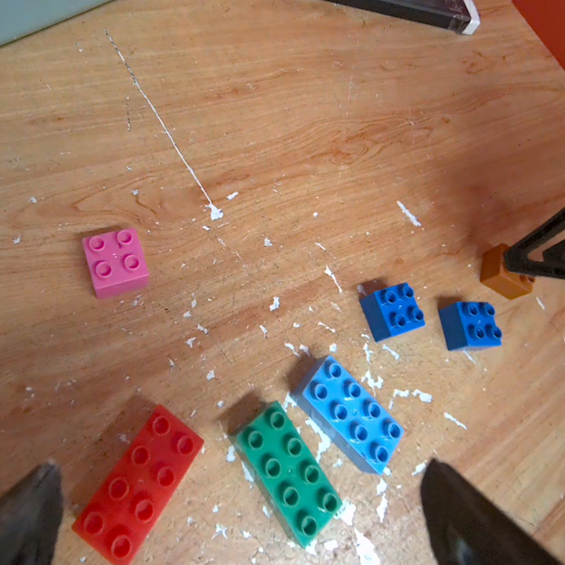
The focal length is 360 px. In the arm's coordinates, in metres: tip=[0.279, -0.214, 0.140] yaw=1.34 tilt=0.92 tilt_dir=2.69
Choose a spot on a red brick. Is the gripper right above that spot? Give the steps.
Red brick: pixel (138, 484)
Going straight down, the gripper lands at: (183, 465)
Offset right in the image ≈ -0.022 m
Offset up in the image ≈ -0.008 m
Image right, in the arm's axes = (cos(yaw), sin(yaw)) = (cos(1.34), sin(1.34)) = (0.229, 0.973)
Image up, in the arm's axes = (-sin(yaw), cos(yaw)) = (-0.973, 0.229)
Move = offset right * image right + offset up * image up = -0.022 * (0.229, 0.973) + (-0.008) * (-0.973, 0.229) = (0.003, -0.023) m
New position = tip + move = (0.279, -0.214) + (0.003, -0.023) = (0.282, -0.237) m
Distance to move = sqrt(0.003^2 + (-0.023)^2) = 0.023 m
Lined up (within 0.02 m)? 0.023 >= 0.02, so no
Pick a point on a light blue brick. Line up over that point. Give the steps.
Light blue brick: pixel (351, 412)
Going straight down, the gripper lands at: (183, 465)
Offset right in the image ≈ 0.102 m
Offset up in the image ≈ 0.025 m
Image right, in the arm's axes = (cos(yaw), sin(yaw)) = (cos(1.34), sin(1.34)) = (0.229, 0.973)
Image up, in the arm's axes = (-sin(yaw), cos(yaw)) = (-0.973, 0.229)
Move = offset right * image right + offset up * image up = 0.102 * (0.229, 0.973) + 0.025 * (-0.973, 0.229) = (-0.001, 0.105) m
New position = tip + move = (0.279, -0.214) + (-0.001, 0.105) = (0.278, -0.109) m
Distance to move = sqrt((-0.001)^2 + 0.105^2) = 0.105 m
Lined up already (within 0.02 m)? 0.105 >= 0.02, so no
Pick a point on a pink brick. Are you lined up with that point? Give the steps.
Pink brick: pixel (116, 261)
Going straight down, the gripper lands at: (183, 465)
Offset right in the image ≈ -0.046 m
Offset up in the image ≈ 0.103 m
Image right, in the arm's axes = (cos(yaw), sin(yaw)) = (cos(1.34), sin(1.34)) = (0.229, 0.973)
Image up, in the arm's axes = (-sin(yaw), cos(yaw)) = (-0.973, 0.229)
Move = offset right * image right + offset up * image up = -0.046 * (0.229, 0.973) + 0.103 * (-0.973, 0.229) = (-0.111, -0.021) m
New position = tip + move = (0.279, -0.214) + (-0.111, -0.021) = (0.168, -0.235) m
Distance to move = sqrt((-0.111)^2 + (-0.021)^2) = 0.113 m
Lined up (within 0.02 m)? 0.113 >= 0.02, so no
